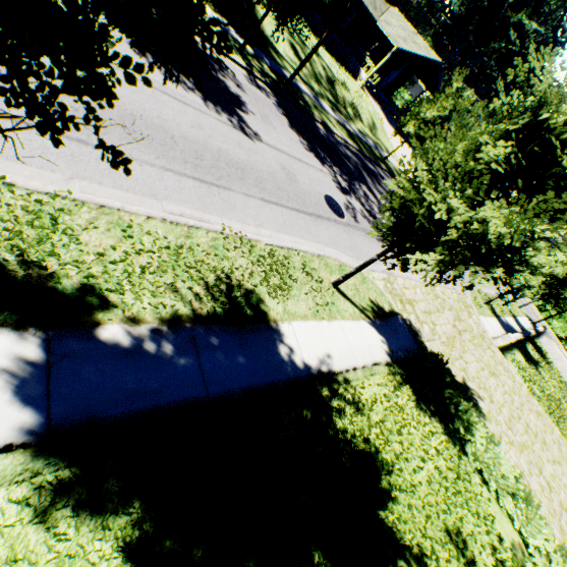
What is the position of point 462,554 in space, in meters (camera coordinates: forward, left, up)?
(6.01, -3.24, -4.87)

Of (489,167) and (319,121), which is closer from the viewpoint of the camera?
(489,167)

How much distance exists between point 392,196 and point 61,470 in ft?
23.0

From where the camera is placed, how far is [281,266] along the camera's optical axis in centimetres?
730

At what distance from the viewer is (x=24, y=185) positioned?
4.26 metres

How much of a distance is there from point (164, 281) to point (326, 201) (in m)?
7.77

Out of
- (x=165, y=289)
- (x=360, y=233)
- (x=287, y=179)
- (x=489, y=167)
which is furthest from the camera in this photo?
(x=360, y=233)

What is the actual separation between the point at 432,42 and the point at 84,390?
89515 millimetres

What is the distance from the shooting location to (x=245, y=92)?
1149 centimetres

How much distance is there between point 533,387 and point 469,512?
15.3 m

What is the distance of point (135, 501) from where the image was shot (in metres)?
3.43

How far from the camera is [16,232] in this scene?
3871 mm

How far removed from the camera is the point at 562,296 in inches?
880

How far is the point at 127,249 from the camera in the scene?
483 cm

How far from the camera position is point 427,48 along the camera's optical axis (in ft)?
103

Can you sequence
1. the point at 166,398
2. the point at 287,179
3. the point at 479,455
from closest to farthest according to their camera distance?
1. the point at 166,398
2. the point at 479,455
3. the point at 287,179

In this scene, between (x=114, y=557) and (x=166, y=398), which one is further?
(x=166, y=398)

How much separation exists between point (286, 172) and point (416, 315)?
677 cm

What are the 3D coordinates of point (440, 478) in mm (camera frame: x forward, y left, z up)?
(6909, -3284, -4067)

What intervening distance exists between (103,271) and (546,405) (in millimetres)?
22075

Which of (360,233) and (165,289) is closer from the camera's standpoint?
(165,289)

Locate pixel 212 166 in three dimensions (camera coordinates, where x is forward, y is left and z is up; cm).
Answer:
(763, 168, 278)

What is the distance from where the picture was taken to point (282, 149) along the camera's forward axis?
11097 millimetres
